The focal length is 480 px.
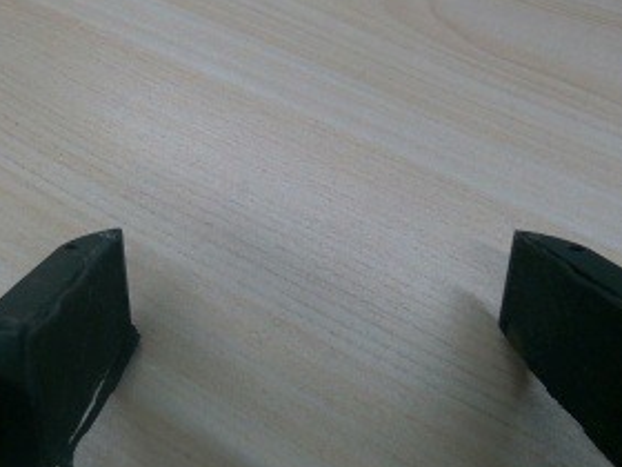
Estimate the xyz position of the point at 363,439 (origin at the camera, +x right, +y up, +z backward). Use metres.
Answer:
(0.010, -0.040, -0.095)

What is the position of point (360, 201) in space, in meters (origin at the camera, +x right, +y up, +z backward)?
(0.012, 0.008, -0.121)

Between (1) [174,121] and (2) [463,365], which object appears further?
(1) [174,121]

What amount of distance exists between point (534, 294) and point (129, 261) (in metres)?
0.084

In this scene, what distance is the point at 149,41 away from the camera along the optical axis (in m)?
0.143

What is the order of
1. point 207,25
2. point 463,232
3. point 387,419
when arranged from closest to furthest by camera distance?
point 387,419, point 463,232, point 207,25

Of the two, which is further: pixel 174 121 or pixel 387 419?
pixel 174 121

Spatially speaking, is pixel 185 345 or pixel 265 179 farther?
pixel 265 179

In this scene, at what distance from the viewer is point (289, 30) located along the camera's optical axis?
14.9 cm

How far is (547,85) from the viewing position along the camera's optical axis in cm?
14.3

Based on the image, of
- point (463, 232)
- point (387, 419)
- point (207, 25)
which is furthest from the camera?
point (207, 25)

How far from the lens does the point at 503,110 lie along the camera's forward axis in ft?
0.451

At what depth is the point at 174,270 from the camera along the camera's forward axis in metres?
0.109

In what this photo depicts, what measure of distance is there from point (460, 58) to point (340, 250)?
0.075m

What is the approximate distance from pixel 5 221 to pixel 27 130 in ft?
0.094

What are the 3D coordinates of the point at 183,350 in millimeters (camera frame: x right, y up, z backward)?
(-27, -25, -101)

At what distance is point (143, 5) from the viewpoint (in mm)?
151

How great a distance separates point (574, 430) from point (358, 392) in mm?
42

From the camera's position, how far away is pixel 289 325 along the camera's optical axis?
0.344 ft

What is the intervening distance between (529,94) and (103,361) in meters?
0.130

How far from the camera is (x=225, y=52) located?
5.62 inches

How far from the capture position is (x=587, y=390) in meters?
0.074

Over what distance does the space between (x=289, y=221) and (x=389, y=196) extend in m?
0.026
